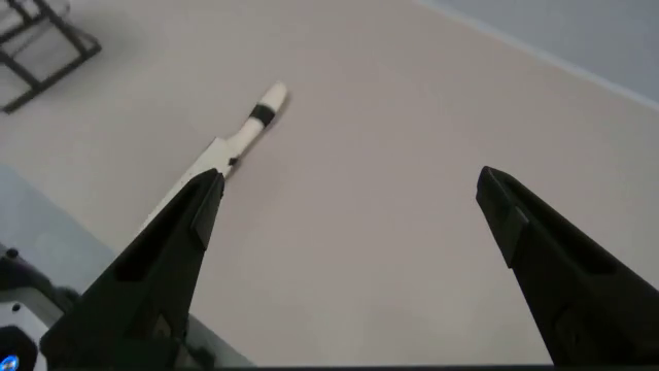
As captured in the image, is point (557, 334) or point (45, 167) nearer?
point (557, 334)

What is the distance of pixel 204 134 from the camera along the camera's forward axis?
387mm

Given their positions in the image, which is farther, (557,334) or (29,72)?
(29,72)

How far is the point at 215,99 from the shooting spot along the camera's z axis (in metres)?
0.40

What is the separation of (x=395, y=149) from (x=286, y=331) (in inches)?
8.73

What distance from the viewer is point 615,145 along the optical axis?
0.38 meters

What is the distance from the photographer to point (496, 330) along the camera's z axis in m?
0.32

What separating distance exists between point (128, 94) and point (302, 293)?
318mm

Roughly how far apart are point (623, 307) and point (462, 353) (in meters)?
0.29

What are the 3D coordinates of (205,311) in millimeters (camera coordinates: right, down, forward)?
(-117, 122, 325)

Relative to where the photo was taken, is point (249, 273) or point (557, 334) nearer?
point (557, 334)

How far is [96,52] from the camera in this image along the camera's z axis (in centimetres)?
43.2

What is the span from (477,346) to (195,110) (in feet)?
1.28

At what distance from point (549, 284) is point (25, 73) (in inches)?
22.40

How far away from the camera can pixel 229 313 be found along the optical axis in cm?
32.4

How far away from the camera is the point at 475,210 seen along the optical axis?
35.7cm

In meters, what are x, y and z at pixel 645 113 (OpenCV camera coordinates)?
(0.380, -0.085, 0.397)

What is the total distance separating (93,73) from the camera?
421 millimetres

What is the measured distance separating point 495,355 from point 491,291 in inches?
2.25

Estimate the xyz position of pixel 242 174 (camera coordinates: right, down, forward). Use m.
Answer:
(-0.093, -0.011, 0.371)

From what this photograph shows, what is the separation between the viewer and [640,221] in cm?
35.3
